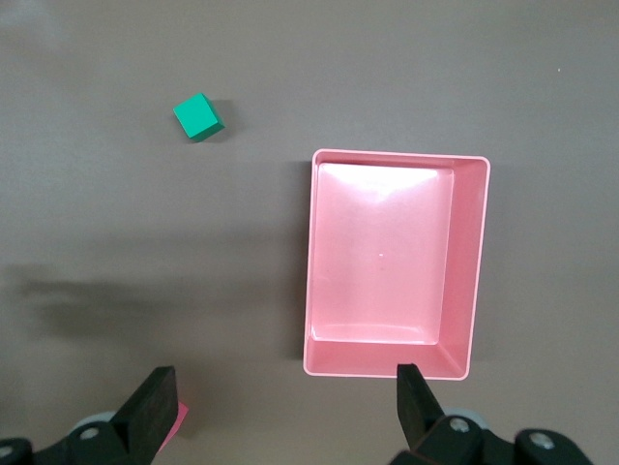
From the viewpoint of this photo, the pink bin seen at (x=387, y=363) is 22.7 inches away.
The scene depth at the spot at pixel (x=380, y=225) is 24.1 inches.
The spot at pixel (x=49, y=130) lies at roughly 23.2 inches from the camera.
The spot at pixel (x=547, y=313) is at a depth of 24.9 inches.
In camera coordinates, the spot at pixel (x=45, y=418) has a depth of 25.8 inches.
